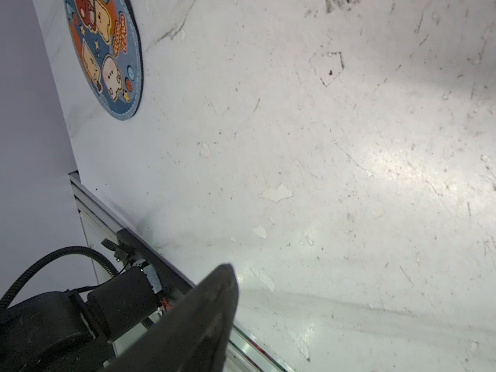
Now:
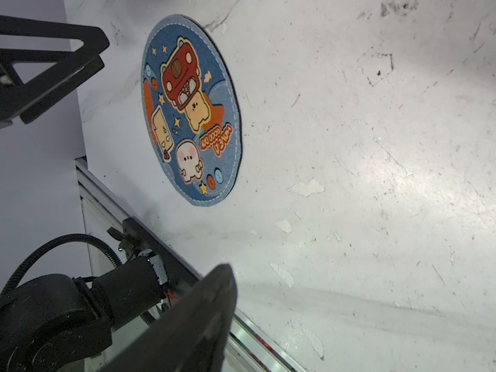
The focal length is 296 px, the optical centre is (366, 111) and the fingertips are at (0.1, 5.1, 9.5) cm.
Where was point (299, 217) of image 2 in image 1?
[272, 222]
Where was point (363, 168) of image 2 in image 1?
[326, 171]
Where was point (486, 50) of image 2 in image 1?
[432, 42]
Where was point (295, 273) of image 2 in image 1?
[275, 278]
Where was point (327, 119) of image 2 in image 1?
[288, 123]
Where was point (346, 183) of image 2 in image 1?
[312, 187]
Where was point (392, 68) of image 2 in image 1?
[342, 66]
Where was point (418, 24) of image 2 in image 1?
[363, 18]
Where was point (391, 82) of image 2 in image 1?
[343, 81]
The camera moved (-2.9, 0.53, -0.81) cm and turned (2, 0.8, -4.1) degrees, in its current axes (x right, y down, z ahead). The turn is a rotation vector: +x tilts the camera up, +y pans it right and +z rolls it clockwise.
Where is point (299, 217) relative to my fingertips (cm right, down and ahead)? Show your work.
In image 1: (272, 222)
Lens distortion: small
Corrected for the turn = (272, 222) rotated by (-2, -0.8, 4.1) degrees = (258, 227)
Parallax in x = 258 - 299 = -41 px
Pixels from centre = 258 - 366 = -108 px
Depth = (focal length * move right - pixels from centre * move ahead) / parallax = (296 * (-2.9) - (-108) * (-0.81)) / (-41) = (-858.4 - 87.48) / (-41) = -945.88 / (-41) = 23.1 cm
Right of the camera: about -5.3 cm
Down from the camera: about 7.7 cm
Offset = (right, down, depth) - fingertips = (-5.3, 7.7, 23.1) - (0.1, 5.1, 9.5) = (-5.4, 2.6, 13.6) cm
Between the fingers? no
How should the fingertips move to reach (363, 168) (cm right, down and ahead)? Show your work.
In image 1: (326, 171)
Lens distortion: small
Corrected for the turn = (326, 171) rotated by (-2, -0.8, 4.1) degrees = (317, 179)
Parallax in x = 317 - 363 = -46 px
Pixels from centre = 317 - 366 = -49 px
Depth = (focal length * move right - pixels from centre * move ahead) / parallax = (296 * (-2.9) - (-49) * (-0.81)) / (-46) = (-858.4 - 39.69) / (-46) = -898.09 / (-46) = 19.5 cm
Right of the camera: about -0.2 cm
Down from the camera: about 3.5 cm
Offset = (right, down, depth) - fingertips = (-0.2, 3.5, 19.5) - (0.1, 5.1, 9.5) = (-0.3, -1.6, 10.0) cm
Between the fingers? no
